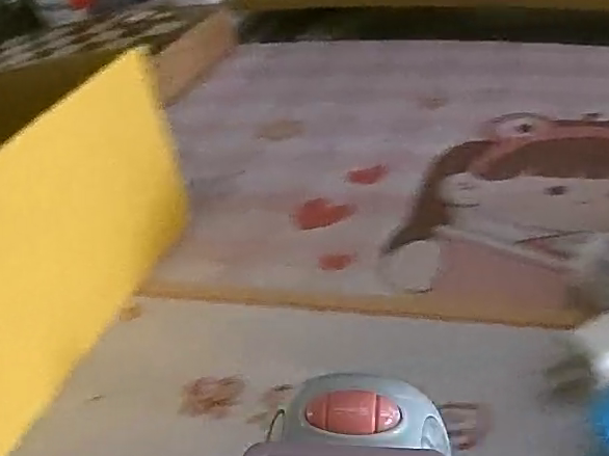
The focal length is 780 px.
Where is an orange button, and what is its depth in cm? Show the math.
Location: (344, 409)
Endpoints: (305, 412), (401, 412)
Span in pixels = 401 - 305 = 96 px
Actual span ≈ 1.6 cm
Distance from the camera = focal length * actual span / span in pixels = 780 * 1.6 / 96 = 13.0 cm
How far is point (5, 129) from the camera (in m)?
0.458
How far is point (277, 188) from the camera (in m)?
0.483
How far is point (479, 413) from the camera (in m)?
0.313
